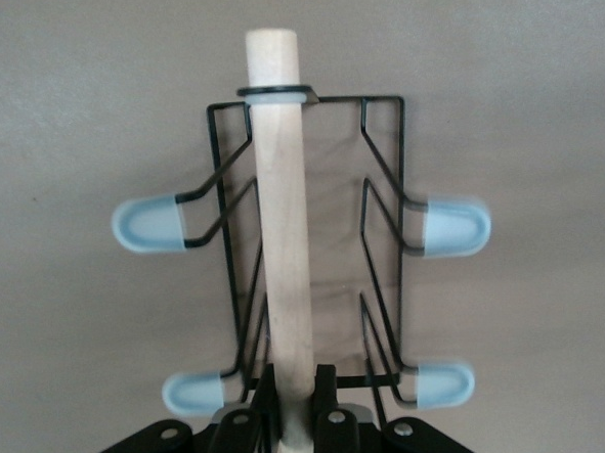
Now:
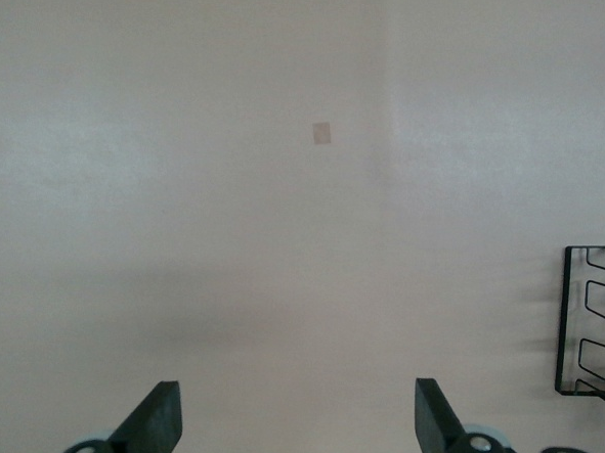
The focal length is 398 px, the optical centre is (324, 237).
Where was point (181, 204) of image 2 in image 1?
[61, 181]
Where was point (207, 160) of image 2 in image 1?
[80, 80]
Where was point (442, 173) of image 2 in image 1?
[596, 11]
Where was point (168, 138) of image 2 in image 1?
out of view
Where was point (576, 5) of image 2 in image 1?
out of view
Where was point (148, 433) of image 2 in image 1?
on the gripper
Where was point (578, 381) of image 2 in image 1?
out of view
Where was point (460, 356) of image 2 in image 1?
out of view
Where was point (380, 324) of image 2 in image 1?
[477, 334]
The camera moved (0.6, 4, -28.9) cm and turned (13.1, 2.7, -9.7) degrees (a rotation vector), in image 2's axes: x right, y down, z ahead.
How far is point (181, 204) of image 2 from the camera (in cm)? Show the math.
In image 1: (61, 181)
Lens distortion: small
Corrected for the turn = (61, 181) rotated by (-13.1, -2.7, 9.7) degrees = (44, 226)
Shift in x = 44 - 181 = -137 px
Pixels from centre = 44 - 324 = -280 px
Depth = (focal length * move right - pixels from centre * move ahead) / shift = (398 * 0.6 - (-280) * (-28.9)) / (-137) = (238.8 - 8092) / (-137) = -7853.2 / (-137) = 57.3 cm
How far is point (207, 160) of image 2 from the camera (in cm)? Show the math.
In image 1: (80, 80)
Lens distortion: small
Corrected for the turn = (80, 80) rotated by (-13.1, -2.7, 9.7) degrees = (94, 137)
Shift in x = 94 - 207 = -113 px
Pixels from centre = 94 - 324 = -230 px
Depth = (focal length * move right - pixels from centre * move ahead) / shift = (398 * 0.6 - (-230) * (-28.9)) / (-113) = (238.8 - 6647) / (-113) = -6408.2 / (-113) = 56.7 cm
